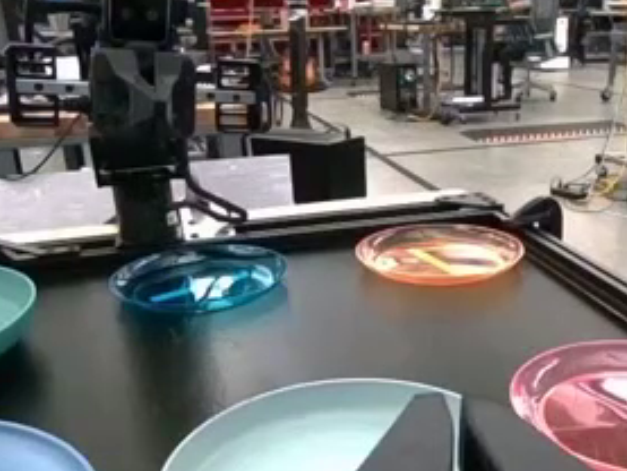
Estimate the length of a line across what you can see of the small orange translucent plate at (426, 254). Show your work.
Actual span ≈ 15.6 cm
Edges: (358, 254), (521, 254)
Span in pixels = 521 - 358 = 163 px
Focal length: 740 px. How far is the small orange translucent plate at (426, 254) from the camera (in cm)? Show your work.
Depth = focal length × actual span / span in pixels = 740 × 15.6 / 163 = 70.8 cm
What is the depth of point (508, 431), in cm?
8.9
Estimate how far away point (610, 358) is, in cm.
48.3
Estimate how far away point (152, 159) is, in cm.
69.1
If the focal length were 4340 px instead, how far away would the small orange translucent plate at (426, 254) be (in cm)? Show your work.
Depth = focal length × actual span / span in pixels = 4340 × 15.6 / 163 = 415.4 cm
